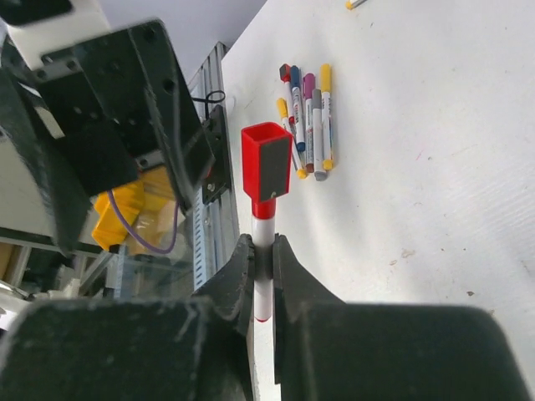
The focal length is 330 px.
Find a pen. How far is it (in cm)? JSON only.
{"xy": [294, 71], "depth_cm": 44.4}
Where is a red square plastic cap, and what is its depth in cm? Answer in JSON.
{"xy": [266, 142], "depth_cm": 9.9}
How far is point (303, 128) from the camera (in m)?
0.40
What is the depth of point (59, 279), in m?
2.52
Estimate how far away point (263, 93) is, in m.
0.51
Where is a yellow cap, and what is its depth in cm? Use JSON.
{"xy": [326, 68], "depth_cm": 39.1}
